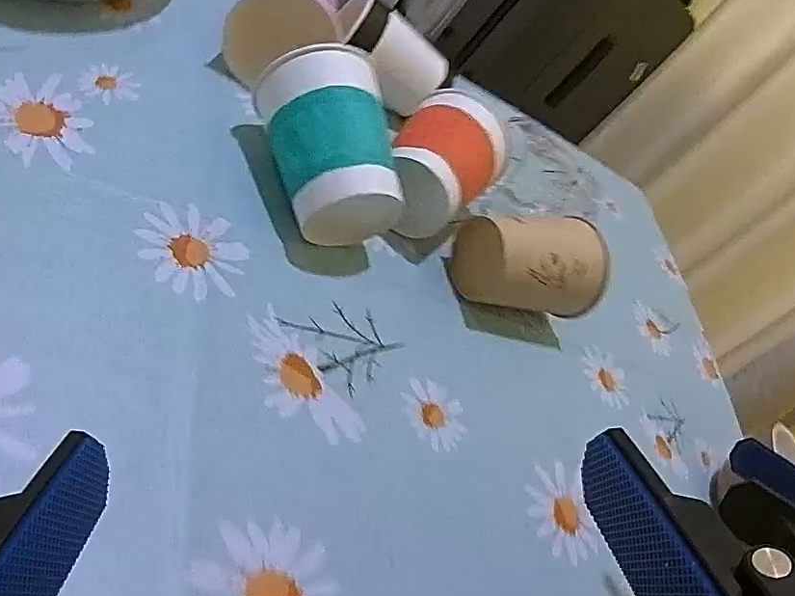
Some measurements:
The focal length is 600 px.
1. If a visual-servo error is the orange-sleeved cup seen at <450, 147>'s pixel position minus the teal-sleeved cup seen at <316, 98>'s, does the x part of that error point left or right?
Right.
2. Is the orange-sleeved cup seen at <450, 147>'s pixel column index in the image lower than the teal-sleeved cup seen at <316, 98>'s?
No.
